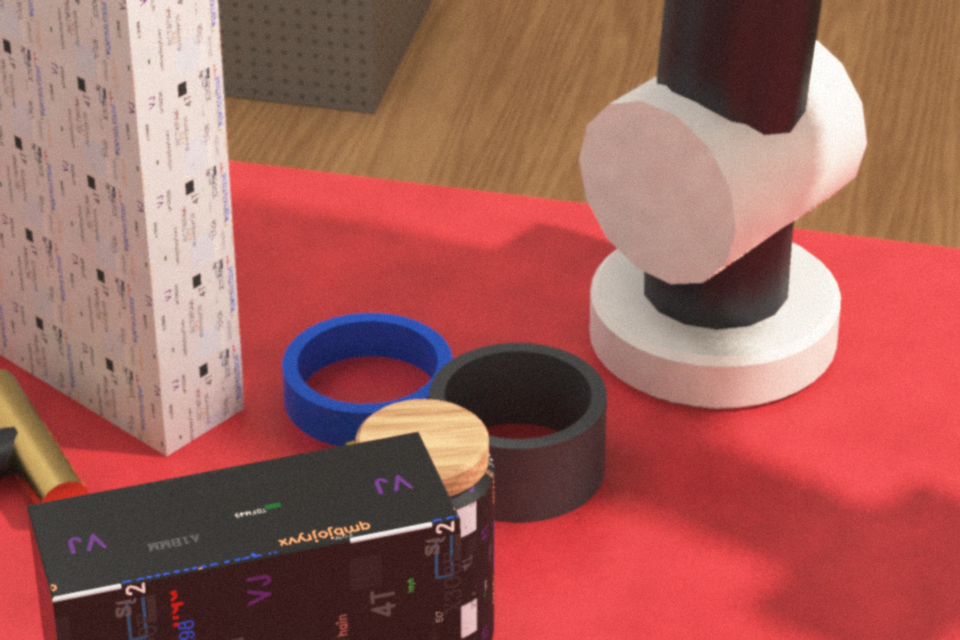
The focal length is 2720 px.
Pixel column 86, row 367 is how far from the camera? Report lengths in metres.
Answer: The z-distance from the camera to pixel column 86, row 367 is 1.45 m.
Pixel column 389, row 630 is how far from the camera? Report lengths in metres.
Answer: The z-distance from the camera to pixel column 389, row 630 is 1.10 m.
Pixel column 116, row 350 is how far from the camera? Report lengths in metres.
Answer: The z-distance from the camera to pixel column 116, row 350 is 1.42 m.
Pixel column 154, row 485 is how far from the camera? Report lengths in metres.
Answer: The z-distance from the camera to pixel column 154, row 485 is 1.09 m.
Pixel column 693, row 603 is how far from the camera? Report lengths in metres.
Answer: The z-distance from the camera to pixel column 693, row 603 is 1.34 m.
